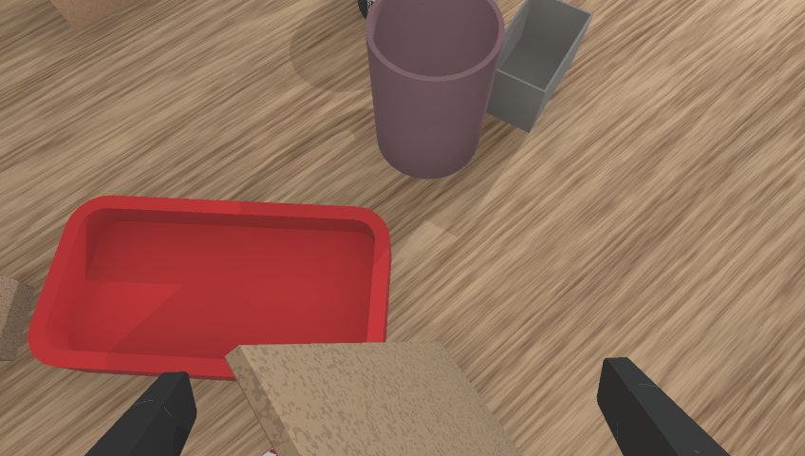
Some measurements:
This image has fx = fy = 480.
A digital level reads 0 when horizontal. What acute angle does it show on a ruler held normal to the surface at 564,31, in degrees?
0 deg
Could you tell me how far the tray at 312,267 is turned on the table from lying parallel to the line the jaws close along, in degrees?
5 deg
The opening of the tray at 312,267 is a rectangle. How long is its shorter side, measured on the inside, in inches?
3 in
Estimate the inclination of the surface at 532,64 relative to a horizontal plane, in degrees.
0 deg
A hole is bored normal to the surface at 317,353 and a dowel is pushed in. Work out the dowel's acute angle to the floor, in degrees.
17 deg
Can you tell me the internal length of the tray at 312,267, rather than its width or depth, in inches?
7 in
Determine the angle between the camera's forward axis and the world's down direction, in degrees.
23 deg
